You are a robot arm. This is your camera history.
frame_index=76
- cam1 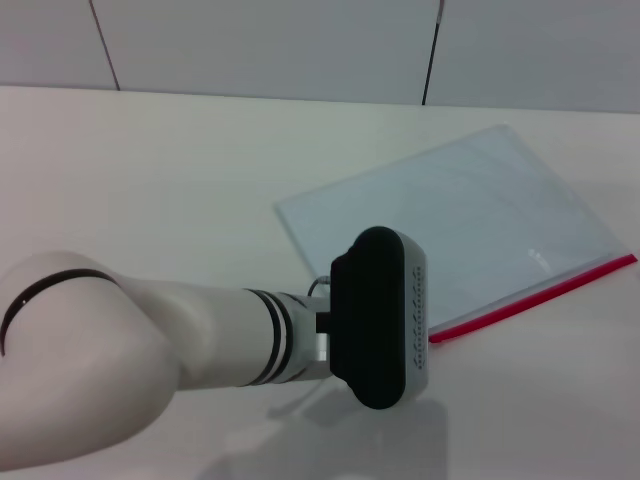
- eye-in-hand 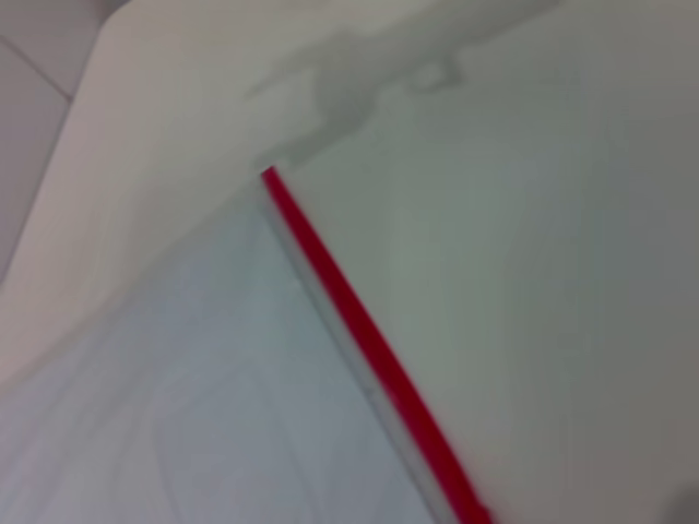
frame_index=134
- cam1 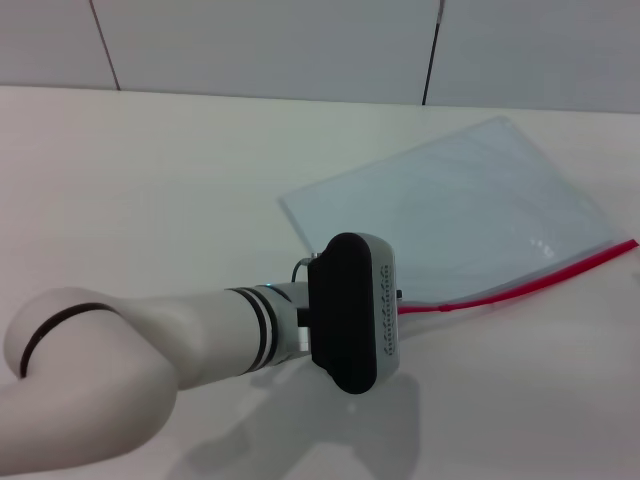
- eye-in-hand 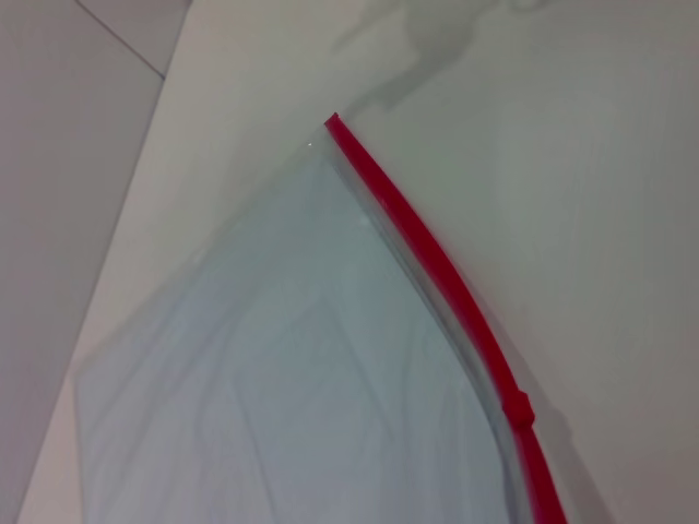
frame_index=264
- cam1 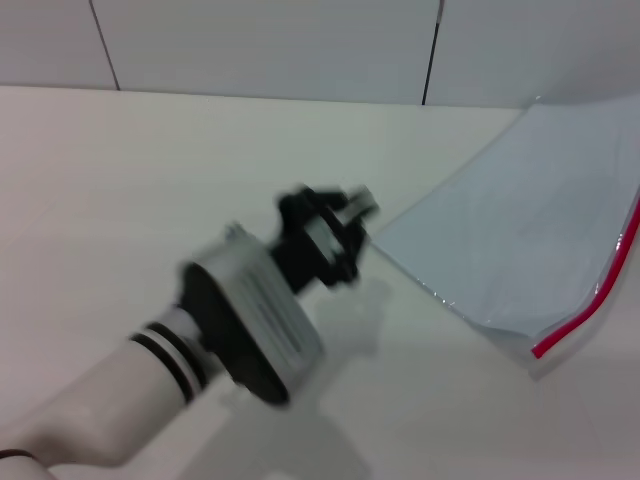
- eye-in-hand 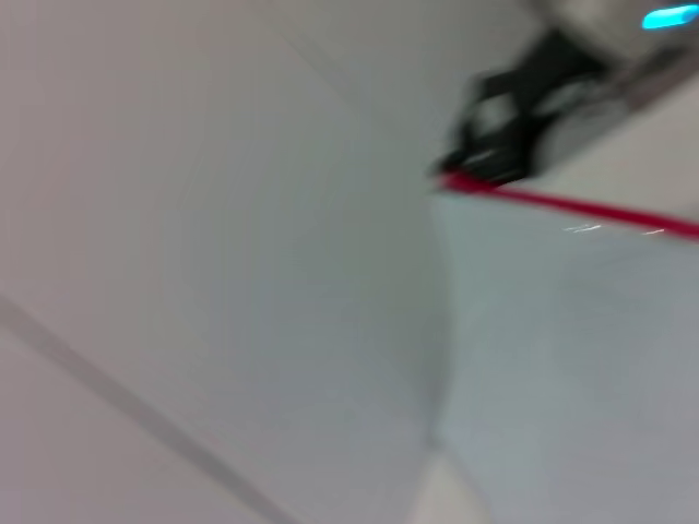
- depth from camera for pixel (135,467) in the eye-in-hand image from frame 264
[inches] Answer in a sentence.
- Pixel (135,467) in the eye-in-hand image from frame 264 is at a depth of 16.9 inches.
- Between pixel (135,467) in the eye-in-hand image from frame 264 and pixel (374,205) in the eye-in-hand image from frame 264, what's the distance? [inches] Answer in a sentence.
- Going straight from pixel (135,467) in the eye-in-hand image from frame 264 to pixel (374,205) in the eye-in-hand image from frame 264 covers 11.6 inches.
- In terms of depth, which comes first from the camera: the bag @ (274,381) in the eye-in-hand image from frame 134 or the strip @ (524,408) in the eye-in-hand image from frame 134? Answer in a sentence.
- Comparing the bag @ (274,381) in the eye-in-hand image from frame 134 with the strip @ (524,408) in the eye-in-hand image from frame 134, the nearer to the camera is the strip.
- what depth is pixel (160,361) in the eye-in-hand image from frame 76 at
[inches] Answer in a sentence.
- Pixel (160,361) in the eye-in-hand image from frame 76 appears at a camera distance of 14.6 inches.
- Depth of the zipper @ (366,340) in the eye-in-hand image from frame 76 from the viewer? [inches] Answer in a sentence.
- The zipper @ (366,340) in the eye-in-hand image from frame 76 lies at roughly 12.0 inches from the camera.
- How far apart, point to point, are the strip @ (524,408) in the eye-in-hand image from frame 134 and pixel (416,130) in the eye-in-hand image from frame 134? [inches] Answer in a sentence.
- A string stretched from the strip @ (524,408) in the eye-in-hand image from frame 134 to pixel (416,130) in the eye-in-hand image from frame 134 would measure 6.1 inches.
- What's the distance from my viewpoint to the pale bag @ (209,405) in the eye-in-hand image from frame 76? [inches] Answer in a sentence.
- The pale bag @ (209,405) in the eye-in-hand image from frame 76 has a depth from the camera of 13.2 inches.
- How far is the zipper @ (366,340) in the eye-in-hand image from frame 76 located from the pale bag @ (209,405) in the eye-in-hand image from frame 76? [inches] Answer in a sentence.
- Measured in 3D, the distance from the zipper @ (366,340) in the eye-in-hand image from frame 76 to the pale bag @ (209,405) in the eye-in-hand image from frame 76 is 3.6 inches.
